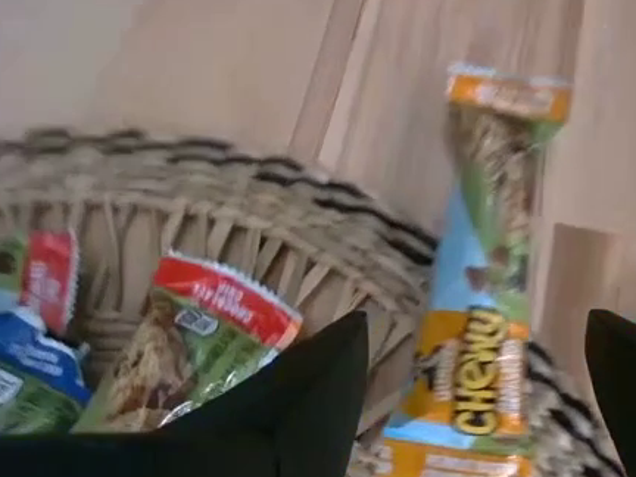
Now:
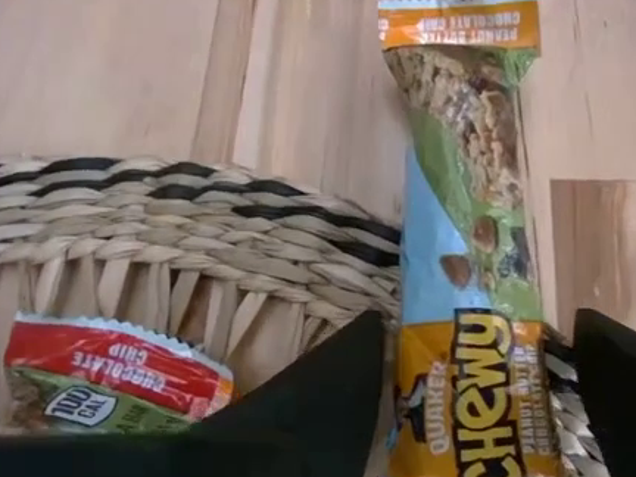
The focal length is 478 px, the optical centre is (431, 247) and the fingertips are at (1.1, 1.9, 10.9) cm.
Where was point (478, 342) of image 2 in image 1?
[482, 331]
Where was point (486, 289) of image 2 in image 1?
[494, 296]
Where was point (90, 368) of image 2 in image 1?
[203, 297]
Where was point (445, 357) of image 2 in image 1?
[457, 336]
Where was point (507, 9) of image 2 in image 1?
[546, 90]
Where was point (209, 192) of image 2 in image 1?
[298, 182]
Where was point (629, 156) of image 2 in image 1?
[618, 215]
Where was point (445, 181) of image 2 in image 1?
[478, 214]
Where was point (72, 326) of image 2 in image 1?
[200, 265]
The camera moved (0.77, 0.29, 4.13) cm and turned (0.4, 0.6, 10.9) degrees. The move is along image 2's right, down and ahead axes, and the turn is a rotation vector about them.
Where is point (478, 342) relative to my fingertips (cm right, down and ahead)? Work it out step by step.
In image 1: (482, 331)
Lens distortion: small
Corrected for the turn = (482, 331) rotated by (-0.4, -0.6, -10.9) degrees = (492, 324)
Parallax in y = 324 - 342 = -18 px
Pixels from centre = 324 - 247 = 77 px
Depth = (focal length · move down - pixels from centre · move ahead) / parallax = (478 · 0.29 - 77 · 4.13) / (-18) = (138.62 - 318.01) / (-18) = -179.39 / (-18) = 10.0 cm
Right of the camera = (x - centre x) · depth / focal length = (478 - 431) · 10.0 / 478 = 1.0 cm
Down from the camera = (y - centre y) · depth / focal length = (342 - 247) · 10.0 / 478 = 2.0 cm
From the fingertips = (right, down, depth) - fingertips = (1.0, 2.0, 10.0) - (1.1, 1.9, 10.9) = (-0.1, 0.1, -0.9) cm
Is that point where the fingertips would close? yes
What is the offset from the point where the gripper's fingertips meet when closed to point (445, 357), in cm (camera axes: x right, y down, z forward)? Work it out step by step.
In image 1: (457, 336)
Lens distortion: small
Corrected for the turn = (457, 336) rotated by (-0.4, -0.6, -10.9) degrees = (469, 333)
Parallax in x = 469 - 445 = 24 px
Pixels from centre = 469 - 431 = 38 px
Depth = (focal length · move right - pixels from centre · move ahead) / parallax = (478 · 0.77 - 38 · 4.13) / 24 = (368.06 - 156.94) / 24 = 211.12 / 24 = 8.8 cm
Right of the camera = (x - centre x) · depth / focal length = (445 - 431) · 8.8 / 478 = 0.3 cm
Down from the camera = (y - centre y) · depth / focal length = (357 - 247) · 8.8 / 478 = 2.0 cm
From the fingertips = (right, down, depth) - fingertips = (0.3, 2.0, 8.8) - (1.1, 1.9, 10.9) = (-0.8, 0.1, -2.1) cm
Is that point where the fingertips would close? yes
